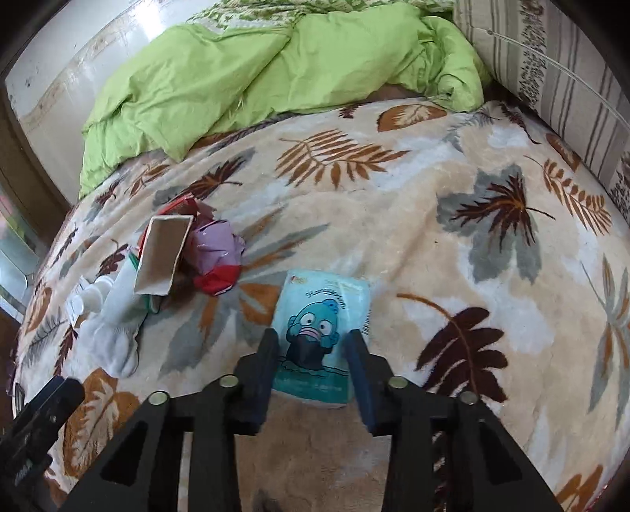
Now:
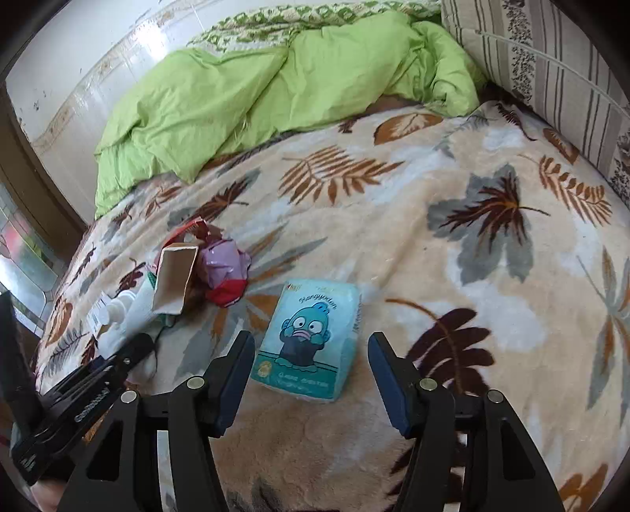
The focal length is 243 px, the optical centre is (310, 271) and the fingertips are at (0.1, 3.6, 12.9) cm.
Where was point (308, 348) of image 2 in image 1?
[317, 350]
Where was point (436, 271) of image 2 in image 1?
[447, 267]
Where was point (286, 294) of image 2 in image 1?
[290, 287]
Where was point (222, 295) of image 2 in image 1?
[212, 282]
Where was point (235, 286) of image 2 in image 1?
[228, 272]
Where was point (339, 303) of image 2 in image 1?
[349, 302]
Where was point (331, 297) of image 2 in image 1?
[341, 294]
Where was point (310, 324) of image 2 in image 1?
[319, 323]
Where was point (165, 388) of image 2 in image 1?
[155, 385]
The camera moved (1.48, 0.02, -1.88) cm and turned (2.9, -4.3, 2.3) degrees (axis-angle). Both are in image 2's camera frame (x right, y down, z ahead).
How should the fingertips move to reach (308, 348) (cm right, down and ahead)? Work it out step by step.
Match in image 1: (317, 350)
Lens distortion: small
With the camera's turn undone = (317, 350) rotated by (-2.9, 4.3, -2.3) degrees = (339, 364)
Parallax in x = 339 - 308 = 31 px
Pixels from centre = 339 - 310 = 29 px
Depth = (focal length · move right - pixels from centre · move ahead) / parallax = (243 · 1.48 - 29 · (-1.88)) / 31 = (359.64 - (-54.52)) / 31 = 414.16 / 31 = 13.4 cm
Right of the camera ≈ -0.1 cm
Down from the camera ≈ 4.4 cm
Offset = (right, down, depth) - fingertips = (-0.1, 4.4, 13.4) - (0.1, 3.6, 12.9) = (-0.2, 0.8, 0.5) cm
If I closed now, would that point be between the fingertips? yes
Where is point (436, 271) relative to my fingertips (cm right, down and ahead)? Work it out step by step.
Match in image 1: (447, 267)
Lens distortion: too large to triangulate
Depth by eye ≈ 16.1 cm
Right of the camera ≈ 9.2 cm
Down from the camera ≈ 0.0 cm
Offset = (right, down, depth) - fingertips = (9.2, 0.0, 16.1) - (0.1, 3.6, 12.9) = (9.1, -3.6, 3.2) cm
If I closed now, would that point be between the fingertips? no
